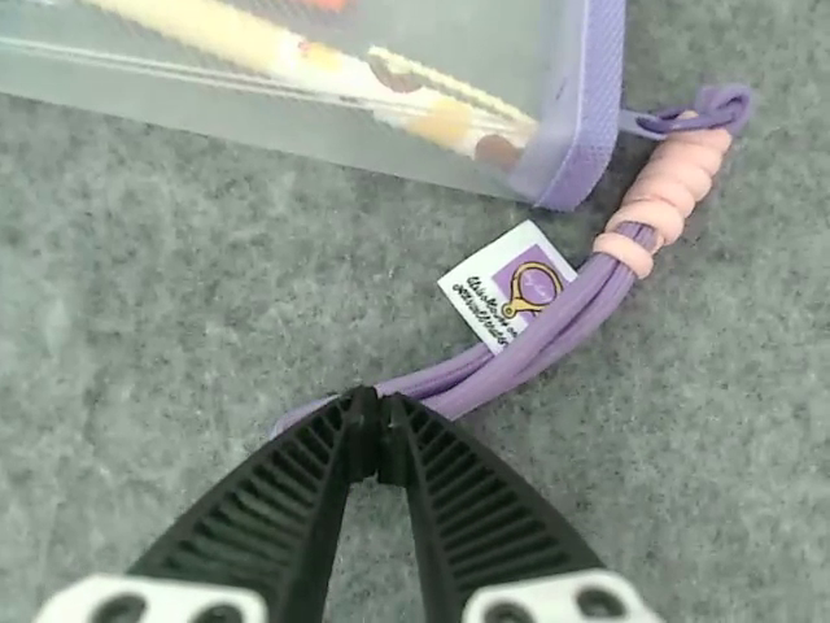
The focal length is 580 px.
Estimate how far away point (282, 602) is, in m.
0.07
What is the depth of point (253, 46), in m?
0.13
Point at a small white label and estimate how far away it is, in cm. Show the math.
Location: (509, 284)
Opposite edges: (464, 320), (551, 244)
Span in pixels = sqrt((551 - 464)**2 + (320 - 244)**2) = 116 px
True span ~ 2.9 cm
Distance = focal length * true span / span in pixels = 580 * 2.9 / 116 = 14.5 cm
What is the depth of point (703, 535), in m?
0.15
